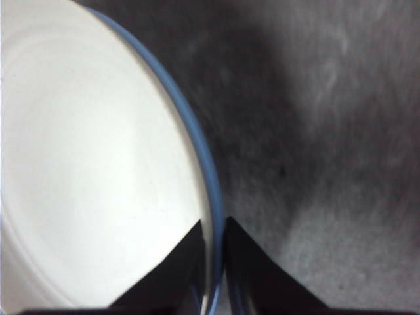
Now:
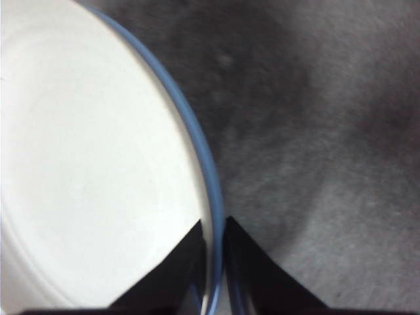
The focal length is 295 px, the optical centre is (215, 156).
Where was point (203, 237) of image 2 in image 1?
on the gripper
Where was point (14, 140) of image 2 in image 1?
out of view
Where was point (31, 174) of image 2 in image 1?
out of view
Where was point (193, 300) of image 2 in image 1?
on the gripper
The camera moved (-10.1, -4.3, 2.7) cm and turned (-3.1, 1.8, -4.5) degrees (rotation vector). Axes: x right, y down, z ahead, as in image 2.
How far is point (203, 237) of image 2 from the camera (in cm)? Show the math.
Match in image 1: it moves with the camera, so can't triangulate
Depth by eye ≈ 10.3 cm
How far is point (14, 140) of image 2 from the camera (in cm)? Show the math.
Match in image 1: out of view, so can't triangulate
Depth by eye ≈ 19.6 cm
